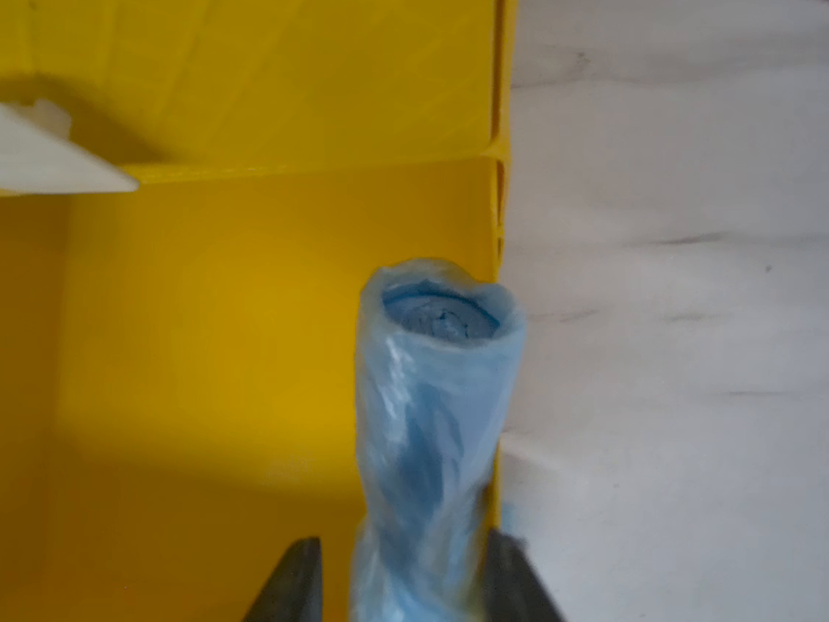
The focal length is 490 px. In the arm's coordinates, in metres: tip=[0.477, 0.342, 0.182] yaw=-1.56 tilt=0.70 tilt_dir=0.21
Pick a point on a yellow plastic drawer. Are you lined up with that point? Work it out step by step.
Yellow plastic drawer: pixel (172, 376)
Where the gripper would land if it went straight down: (456, 466)
Offset right in the image ~ -0.110 m
Offset up in the image ~ 0.038 m
Image right, in the arm's axes = (cos(yaw), sin(yaw)) = (cos(-1.56), sin(-1.56)) = (0.011, -1.000)
Image up, in the arm's axes = (-sin(yaw), cos(yaw)) = (1.000, 0.011)
Move = offset right * image right + offset up * image up = -0.110 * (0.011, -1.000) + 0.038 * (1.000, 0.011) = (0.037, 0.110) m
Goal = tip + move = (0.477, 0.342) + (0.037, 0.110) = (0.514, 0.452) m
Distance to move = sqrt(0.037**2 + 0.110**2) = 0.116 m
Lined up (within 0.02 m)? 0.116 >= 0.02, so no
